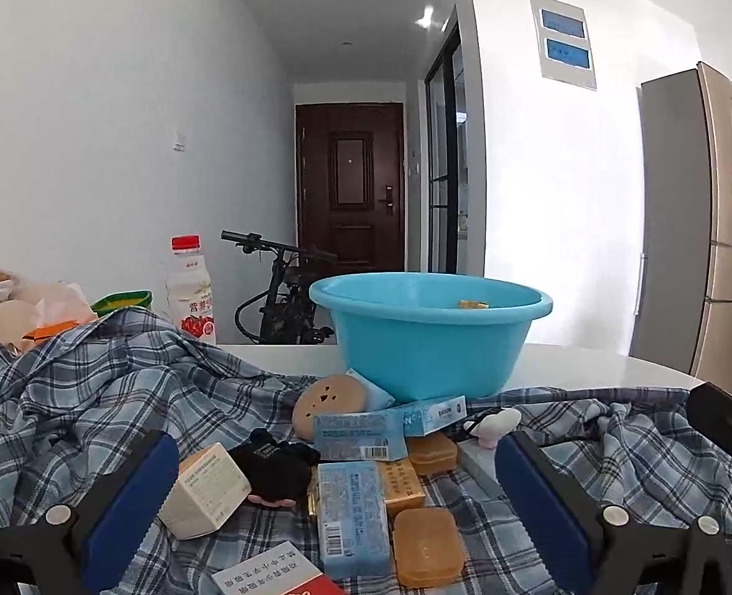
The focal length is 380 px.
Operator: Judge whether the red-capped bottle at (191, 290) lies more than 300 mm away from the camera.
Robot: yes
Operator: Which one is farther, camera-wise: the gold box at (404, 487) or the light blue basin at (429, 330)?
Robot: the light blue basin
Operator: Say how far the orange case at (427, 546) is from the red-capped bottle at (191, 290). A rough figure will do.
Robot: about 429 mm
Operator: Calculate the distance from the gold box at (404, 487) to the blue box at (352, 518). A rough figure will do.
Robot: about 59 mm
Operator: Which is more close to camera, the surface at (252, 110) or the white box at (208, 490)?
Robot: the white box at (208, 490)
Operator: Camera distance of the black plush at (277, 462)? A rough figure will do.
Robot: about 251 mm
